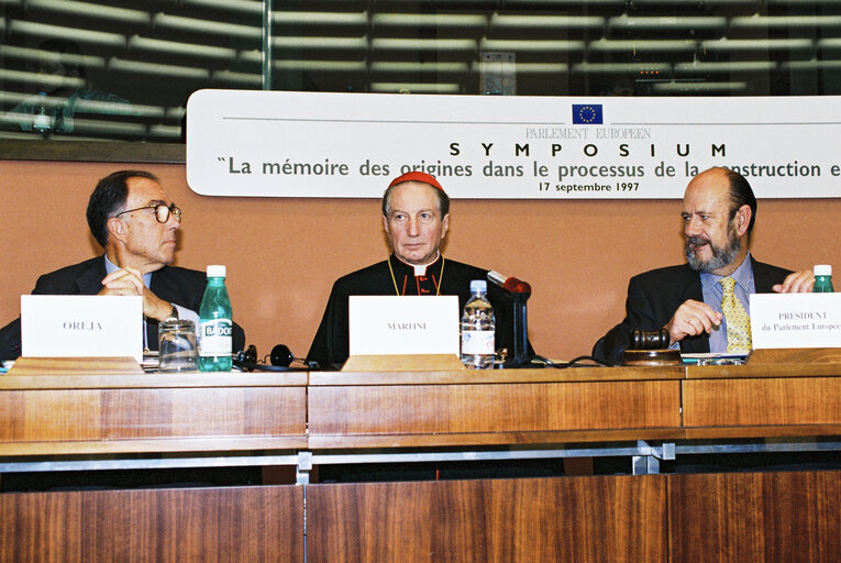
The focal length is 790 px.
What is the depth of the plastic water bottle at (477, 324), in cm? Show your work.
Endpoints: (478, 279), (477, 369)
Real size ≈ 20.9 cm
Size in the image = √((478 − 477)² + (369 − 279)²) = 90 px
Distance from the camera = focal length × real size ÷ size in the image = 790 × 20.9 ÷ 90 = 183.5 cm
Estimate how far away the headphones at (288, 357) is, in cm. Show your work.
Endpoints: (268, 360), (317, 361)
Real size ≈ 12.5 cm
Size in the image = √((317 − 268)² + (361 − 360)²) = 49 px
Distance from the camera = focal length × real size ÷ size in the image = 790 × 12.5 ÷ 49 = 201.5 cm
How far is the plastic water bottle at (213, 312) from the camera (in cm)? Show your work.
Endpoints: (216, 265), (215, 372)
Real size ≈ 24.1 cm
Size in the image = √((216 − 215)² + (372 − 265)²) = 107 px
Distance from the camera = focal length × real size ÷ size in the image = 790 × 24.1 ÷ 107 = 177.9 cm
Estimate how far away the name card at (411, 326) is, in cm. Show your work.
Endpoints: (348, 326), (459, 326)
Real size ≈ 24.1 cm
Size in the image = 459 − 348 = 111 px
Distance from the camera = focal length × real size ÷ size in the image = 790 × 24.1 ÷ 111 = 171.5 cm
